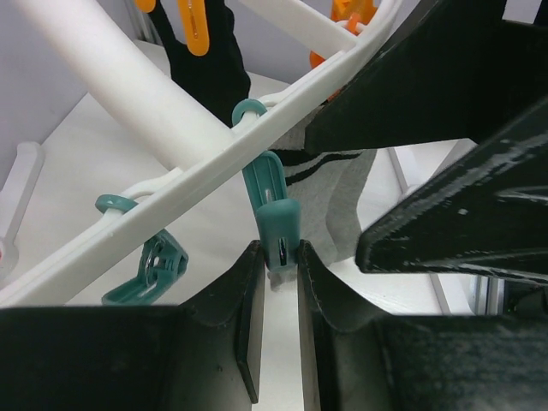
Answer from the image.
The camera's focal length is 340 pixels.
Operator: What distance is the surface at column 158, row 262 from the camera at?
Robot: It's roughly 5.0 inches from the lens.
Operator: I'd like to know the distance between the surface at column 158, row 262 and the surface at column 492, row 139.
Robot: Somewhere around 4.4 inches.
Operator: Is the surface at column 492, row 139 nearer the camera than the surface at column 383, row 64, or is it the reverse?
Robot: The surface at column 492, row 139, I think.
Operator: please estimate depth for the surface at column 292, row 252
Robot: About 5.4 inches.
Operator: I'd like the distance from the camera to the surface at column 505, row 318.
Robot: Roughly 1.3 inches.
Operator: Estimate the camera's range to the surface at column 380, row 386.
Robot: 1.2 inches, roughly.
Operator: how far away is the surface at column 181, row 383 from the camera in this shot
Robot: Maybe 1.5 inches.
